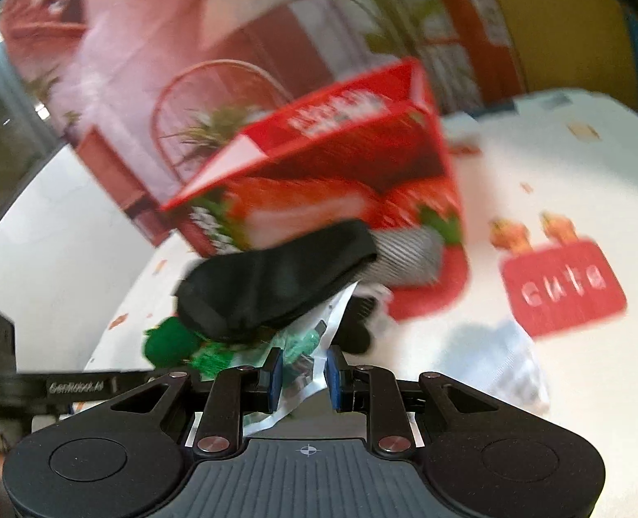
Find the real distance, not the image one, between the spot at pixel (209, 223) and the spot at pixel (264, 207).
7.9 centimeters
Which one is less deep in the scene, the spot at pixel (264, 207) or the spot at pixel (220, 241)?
the spot at pixel (264, 207)
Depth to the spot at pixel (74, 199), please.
93.5 centimeters
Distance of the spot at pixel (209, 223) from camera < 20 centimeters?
nope
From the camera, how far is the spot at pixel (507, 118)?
37.4 centimeters
